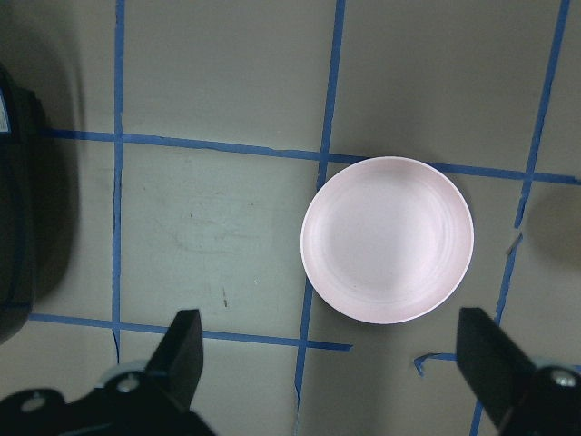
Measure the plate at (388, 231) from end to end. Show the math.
Real size ≈ 19.6 cm
Opposite edges: (325, 301), (447, 179)
Size in pixels = √((447 - 325)² + (301 - 179)²) = 173 px
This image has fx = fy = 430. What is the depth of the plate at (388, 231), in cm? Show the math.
Distance = focal length · real size / size in pixels = 430 · 19.6 / 173 = 48.7 cm
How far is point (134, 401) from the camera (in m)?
0.093
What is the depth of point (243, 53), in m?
0.469
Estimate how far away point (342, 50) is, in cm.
46.7
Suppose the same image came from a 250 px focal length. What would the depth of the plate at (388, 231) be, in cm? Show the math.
Distance = focal length · real size / size in pixels = 250 · 19.6 / 173 = 28.3 cm
